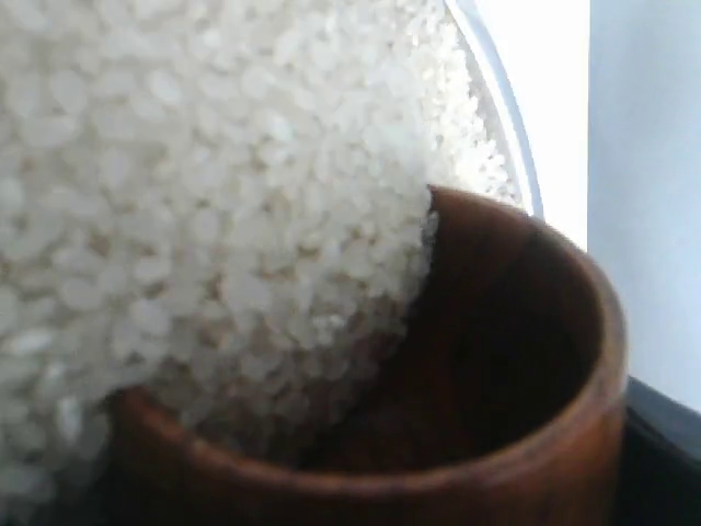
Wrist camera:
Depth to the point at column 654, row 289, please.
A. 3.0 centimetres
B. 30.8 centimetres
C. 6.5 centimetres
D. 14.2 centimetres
B
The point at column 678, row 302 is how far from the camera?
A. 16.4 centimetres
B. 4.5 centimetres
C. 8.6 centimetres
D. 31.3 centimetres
D
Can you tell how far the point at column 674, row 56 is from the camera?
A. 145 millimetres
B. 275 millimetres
B
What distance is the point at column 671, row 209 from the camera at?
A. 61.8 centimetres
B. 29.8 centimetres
B
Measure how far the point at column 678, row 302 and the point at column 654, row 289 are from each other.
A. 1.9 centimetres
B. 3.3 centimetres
A
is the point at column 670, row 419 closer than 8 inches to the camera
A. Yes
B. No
A
